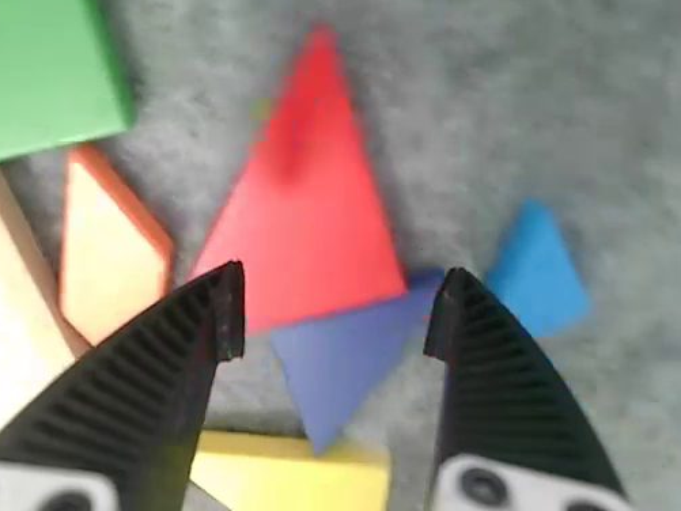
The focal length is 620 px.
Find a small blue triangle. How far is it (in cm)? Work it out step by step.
Location: (537, 268)
Endpoints: (508, 228), (560, 331)
Apparent size = √((560 − 508)² + (331 − 228)²) = 115 px
True size ≈ 2.9 cm
Depth = focal length × true size / apparent size = 620 × 2.9 / 115 = 15.6 cm
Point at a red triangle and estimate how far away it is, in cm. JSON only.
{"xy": [303, 199], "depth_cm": 14.8}
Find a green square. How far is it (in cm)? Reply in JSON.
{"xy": [23, 60], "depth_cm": 13.0}
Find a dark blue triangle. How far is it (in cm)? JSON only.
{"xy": [345, 354], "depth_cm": 16.8}
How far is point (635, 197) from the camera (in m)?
0.14
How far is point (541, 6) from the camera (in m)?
0.13
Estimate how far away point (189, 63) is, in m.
0.14
